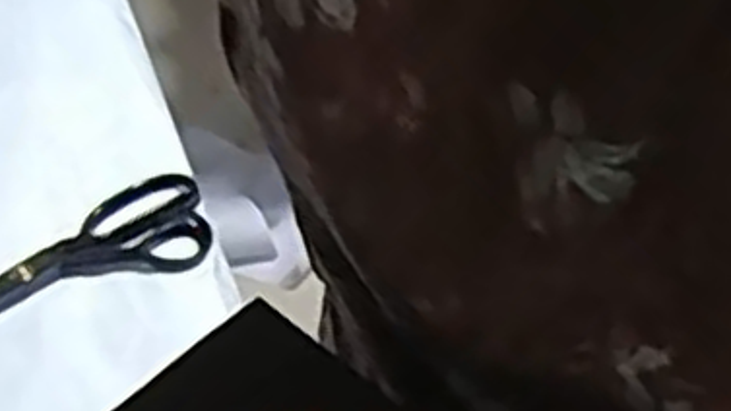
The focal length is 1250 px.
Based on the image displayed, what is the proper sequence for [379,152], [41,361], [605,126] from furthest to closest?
1. [41,361]
2. [379,152]
3. [605,126]

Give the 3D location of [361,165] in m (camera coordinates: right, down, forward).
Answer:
(-0.001, -0.008, 0.264)

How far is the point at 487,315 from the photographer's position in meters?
0.272

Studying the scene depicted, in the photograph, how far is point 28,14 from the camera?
1005mm

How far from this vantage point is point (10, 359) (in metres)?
0.769

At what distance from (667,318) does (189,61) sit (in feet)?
5.514

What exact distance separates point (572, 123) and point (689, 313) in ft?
0.185

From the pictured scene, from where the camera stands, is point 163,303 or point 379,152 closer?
point 379,152

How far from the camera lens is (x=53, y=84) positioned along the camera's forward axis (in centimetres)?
94.9

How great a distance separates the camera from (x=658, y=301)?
0.267 meters

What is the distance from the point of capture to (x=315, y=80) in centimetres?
25.4

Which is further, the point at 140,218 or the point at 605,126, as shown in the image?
the point at 140,218

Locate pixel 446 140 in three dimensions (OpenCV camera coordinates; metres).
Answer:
(0.016, -0.013, 0.254)

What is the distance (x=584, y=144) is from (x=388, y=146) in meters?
0.044

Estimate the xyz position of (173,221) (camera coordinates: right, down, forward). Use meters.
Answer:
(-0.130, 0.011, 0.838)

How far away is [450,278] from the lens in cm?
27.0

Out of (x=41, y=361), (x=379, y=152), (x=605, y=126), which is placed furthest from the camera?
(x=41, y=361)

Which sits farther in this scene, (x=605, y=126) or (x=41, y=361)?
(x=41, y=361)

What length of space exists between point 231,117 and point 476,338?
1570 millimetres

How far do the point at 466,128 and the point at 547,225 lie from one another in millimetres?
25

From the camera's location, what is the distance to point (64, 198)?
872 mm

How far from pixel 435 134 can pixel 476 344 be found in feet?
0.171

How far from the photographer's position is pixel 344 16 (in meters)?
0.243
